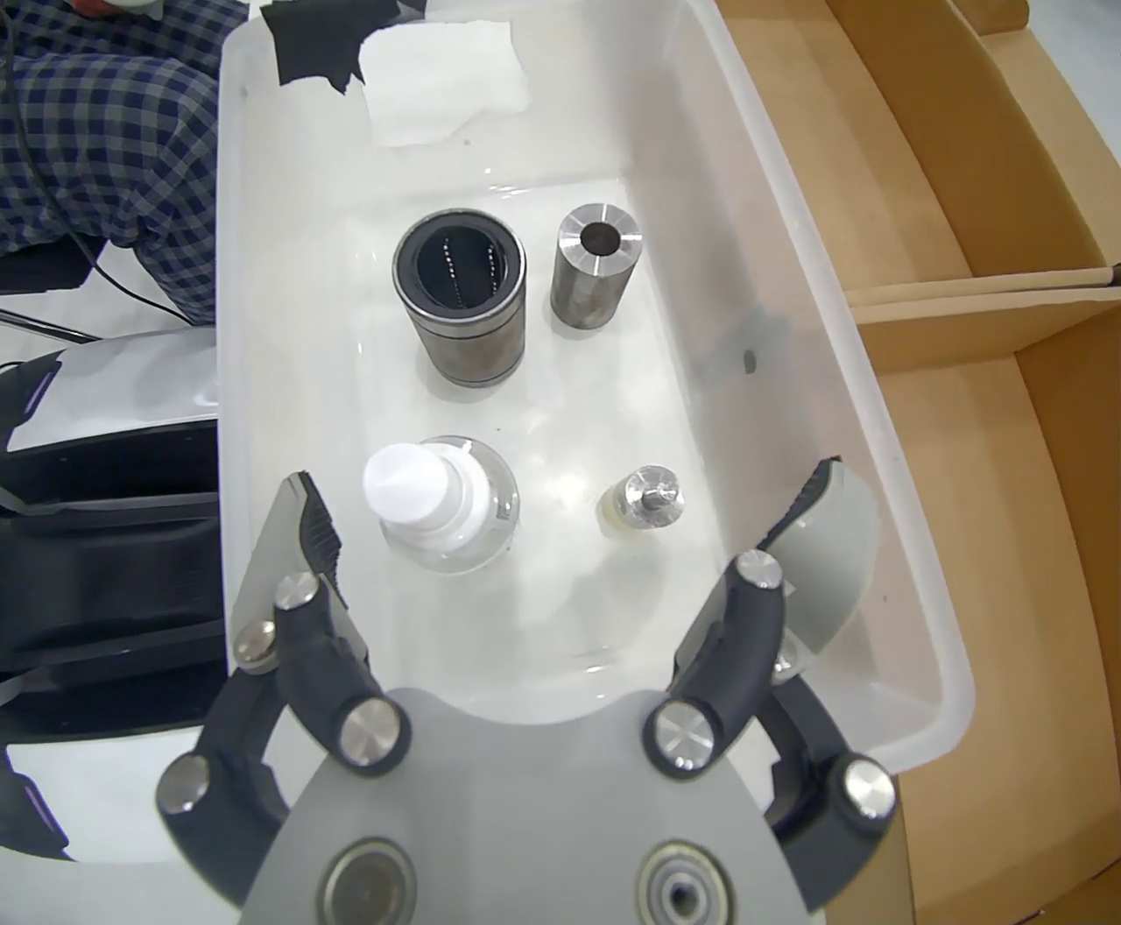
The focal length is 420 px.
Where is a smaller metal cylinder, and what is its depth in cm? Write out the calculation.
Pixel: (597, 239)
Edges: (588, 328), (605, 203)
Span in pixels = sqrt((605 - 588)**2 + (328 - 203)**2) = 126 px
Real span ~ 6.0 cm
Distance from the camera = focal length * real span / span in pixels = 420 * 6.0 / 126 = 20.0 cm
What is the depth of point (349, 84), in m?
0.176
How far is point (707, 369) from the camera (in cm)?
20.6
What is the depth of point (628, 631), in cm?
20.2
